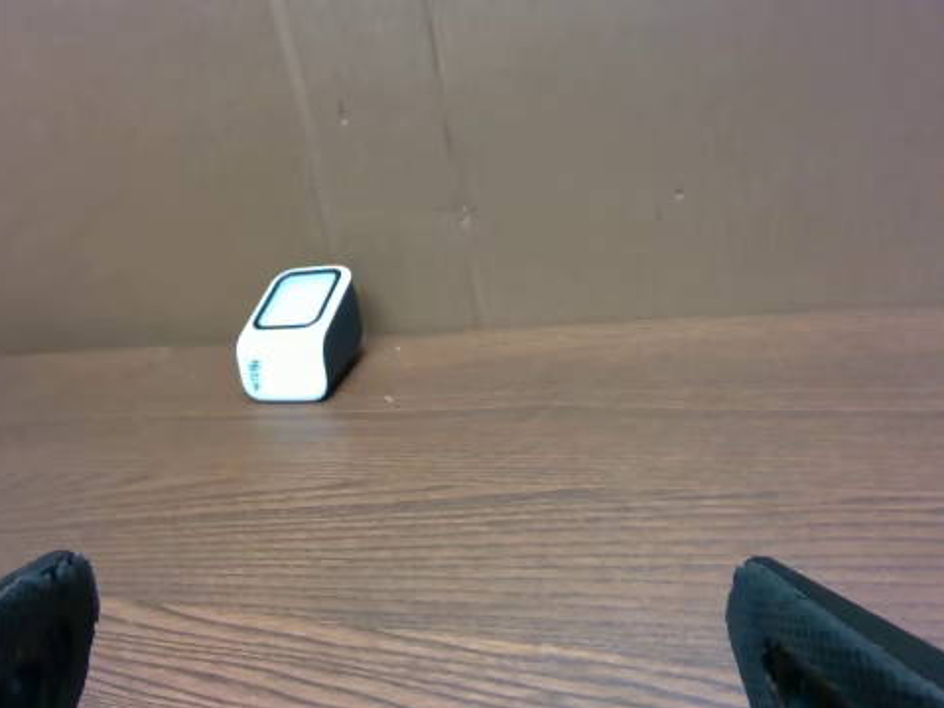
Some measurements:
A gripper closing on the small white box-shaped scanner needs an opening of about 113 mm.
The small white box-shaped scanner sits 562 mm from the camera.
